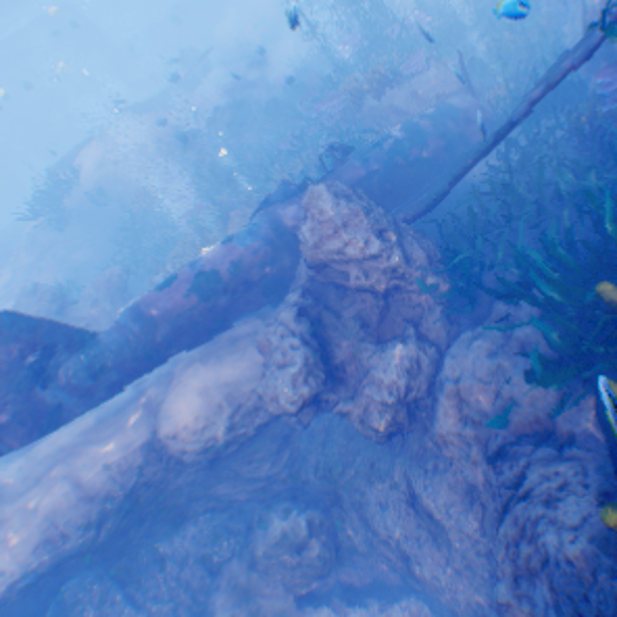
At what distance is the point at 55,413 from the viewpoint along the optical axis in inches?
406

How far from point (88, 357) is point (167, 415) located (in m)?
1.45

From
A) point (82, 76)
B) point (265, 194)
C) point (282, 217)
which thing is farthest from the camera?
point (82, 76)

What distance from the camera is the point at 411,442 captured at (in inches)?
383

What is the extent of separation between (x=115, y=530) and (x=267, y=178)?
9.91 m

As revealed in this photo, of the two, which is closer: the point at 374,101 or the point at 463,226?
the point at 463,226

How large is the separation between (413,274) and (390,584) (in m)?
5.96

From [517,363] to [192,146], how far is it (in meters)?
20.3

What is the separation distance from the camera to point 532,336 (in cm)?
776

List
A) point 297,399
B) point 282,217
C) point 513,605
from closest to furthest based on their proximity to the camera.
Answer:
point 513,605 < point 297,399 < point 282,217

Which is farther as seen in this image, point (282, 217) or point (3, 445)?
point (282, 217)

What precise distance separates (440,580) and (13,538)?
22.3 ft

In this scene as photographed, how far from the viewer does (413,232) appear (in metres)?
10.1

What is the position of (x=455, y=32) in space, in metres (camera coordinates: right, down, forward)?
(4.68, -8.81, 19.79)

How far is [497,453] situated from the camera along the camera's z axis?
7377 mm

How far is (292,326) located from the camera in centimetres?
975

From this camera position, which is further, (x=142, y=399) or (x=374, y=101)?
(x=374, y=101)

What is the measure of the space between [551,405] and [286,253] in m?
5.78

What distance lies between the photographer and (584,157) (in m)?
9.90

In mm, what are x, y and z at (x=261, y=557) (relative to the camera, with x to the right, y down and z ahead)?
(-649, 3874, 11528)

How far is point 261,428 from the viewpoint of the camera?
11680 mm

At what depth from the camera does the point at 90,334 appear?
10.6 meters

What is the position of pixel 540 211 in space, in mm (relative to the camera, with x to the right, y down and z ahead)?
(3372, -1417, 9178)
